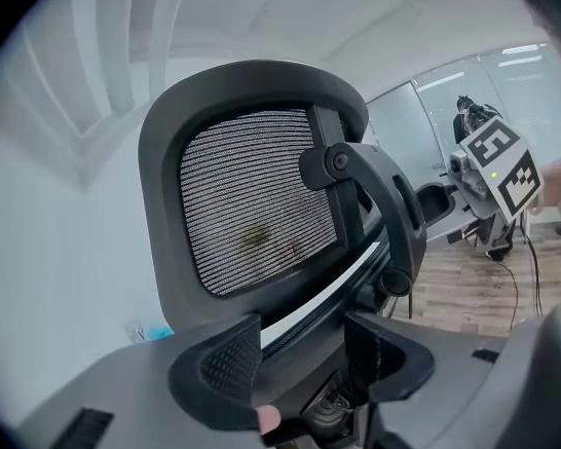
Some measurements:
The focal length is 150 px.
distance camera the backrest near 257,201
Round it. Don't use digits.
Ten centimetres.
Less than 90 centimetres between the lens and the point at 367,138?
No.
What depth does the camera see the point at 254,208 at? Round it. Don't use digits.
Ten centimetres.
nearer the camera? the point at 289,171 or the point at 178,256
The point at 178,256.
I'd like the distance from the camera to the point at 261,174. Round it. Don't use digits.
Eleven centimetres.
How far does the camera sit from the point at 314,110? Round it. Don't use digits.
Eleven centimetres.
